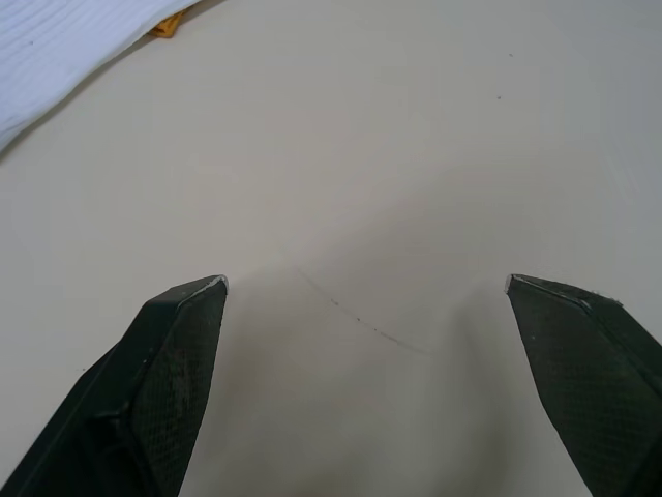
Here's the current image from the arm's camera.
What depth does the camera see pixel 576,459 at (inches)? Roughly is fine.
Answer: Approximately 3 in.
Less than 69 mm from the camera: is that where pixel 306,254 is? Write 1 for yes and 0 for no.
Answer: 0
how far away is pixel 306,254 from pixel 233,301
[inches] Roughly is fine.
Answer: About 1 in apart.
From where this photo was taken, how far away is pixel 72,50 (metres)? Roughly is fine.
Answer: The depth is 0.16 m.
